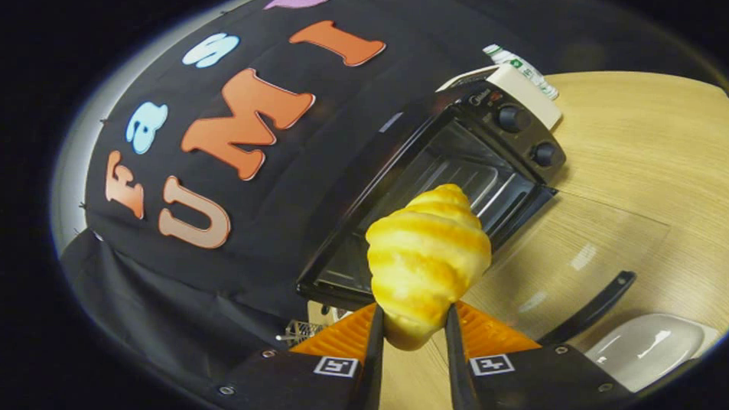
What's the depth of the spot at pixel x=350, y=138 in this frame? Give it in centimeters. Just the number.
63.5
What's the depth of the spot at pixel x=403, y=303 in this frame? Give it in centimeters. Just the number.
10.3
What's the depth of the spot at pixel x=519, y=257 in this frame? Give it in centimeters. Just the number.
20.5
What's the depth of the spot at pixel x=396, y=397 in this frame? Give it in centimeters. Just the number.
20.4
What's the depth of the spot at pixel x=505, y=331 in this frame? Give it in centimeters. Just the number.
6.7
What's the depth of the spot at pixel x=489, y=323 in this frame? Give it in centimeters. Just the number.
7.9
